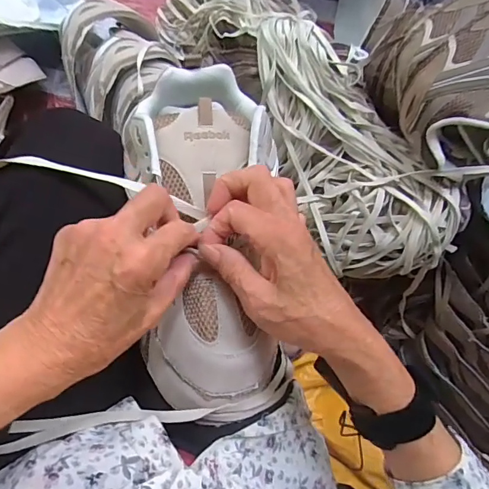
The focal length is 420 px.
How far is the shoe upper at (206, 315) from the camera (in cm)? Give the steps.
Edges: (192, 69), (222, 422)
True size ≈ 29.6 cm
Apparent size = √((222 - 192)² + (422 - 69)²) = 354 px
Distance = focal length · true size / apparent size = 420 · 29.6 / 354 = 35.1 cm
